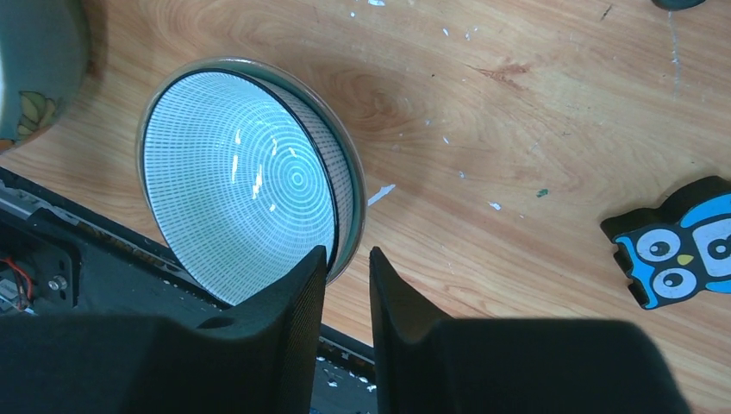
Check whether the owl block sits less than 10 centimetres away from the jaw tips. (Y/N)
N.
